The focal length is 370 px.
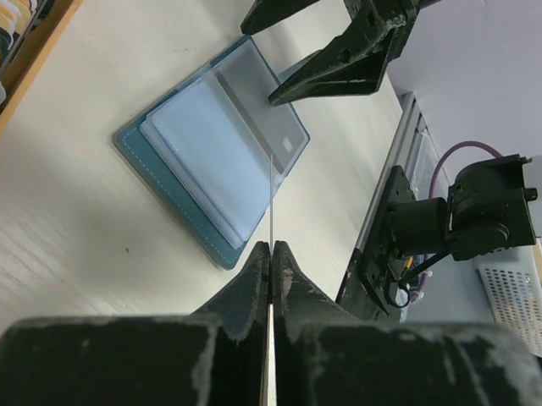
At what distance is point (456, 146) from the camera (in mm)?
612

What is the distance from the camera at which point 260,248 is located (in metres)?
0.13

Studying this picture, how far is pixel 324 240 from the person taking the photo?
0.33 metres

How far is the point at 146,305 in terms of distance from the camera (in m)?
0.19

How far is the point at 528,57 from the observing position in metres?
0.53

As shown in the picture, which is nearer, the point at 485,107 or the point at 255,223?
the point at 255,223

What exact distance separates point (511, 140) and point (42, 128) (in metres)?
0.69

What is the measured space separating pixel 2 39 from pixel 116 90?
70 mm

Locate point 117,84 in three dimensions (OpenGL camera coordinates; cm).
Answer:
(-8.3, 6.4, -19.8)

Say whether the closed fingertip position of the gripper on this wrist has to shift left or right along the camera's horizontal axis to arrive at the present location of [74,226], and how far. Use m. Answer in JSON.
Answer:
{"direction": "left", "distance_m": 0.091}

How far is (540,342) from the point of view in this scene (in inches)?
29.08

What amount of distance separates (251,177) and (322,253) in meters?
0.11

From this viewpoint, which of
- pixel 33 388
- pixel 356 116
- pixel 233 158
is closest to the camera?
pixel 33 388

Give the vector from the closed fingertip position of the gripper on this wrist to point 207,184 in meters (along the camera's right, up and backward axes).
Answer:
(-0.039, 0.030, -0.072)

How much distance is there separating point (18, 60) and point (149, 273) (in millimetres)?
111

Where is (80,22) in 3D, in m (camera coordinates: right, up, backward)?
(-0.098, 0.093, -0.188)

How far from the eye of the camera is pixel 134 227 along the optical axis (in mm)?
191

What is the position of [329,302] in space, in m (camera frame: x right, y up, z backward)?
(0.014, -0.023, -0.086)

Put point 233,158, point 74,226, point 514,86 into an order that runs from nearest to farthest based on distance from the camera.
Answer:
point 74,226, point 233,158, point 514,86

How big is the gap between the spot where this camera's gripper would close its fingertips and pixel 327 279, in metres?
0.19

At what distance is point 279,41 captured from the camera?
33.0cm

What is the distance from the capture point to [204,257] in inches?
8.78

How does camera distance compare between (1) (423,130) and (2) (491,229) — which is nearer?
(2) (491,229)

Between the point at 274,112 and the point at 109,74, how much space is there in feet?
0.42

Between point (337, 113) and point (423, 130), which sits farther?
point (423, 130)

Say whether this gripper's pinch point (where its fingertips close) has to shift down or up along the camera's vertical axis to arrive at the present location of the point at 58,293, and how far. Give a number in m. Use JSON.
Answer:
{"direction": "down", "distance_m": 0.020}

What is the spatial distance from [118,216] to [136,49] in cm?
9.9
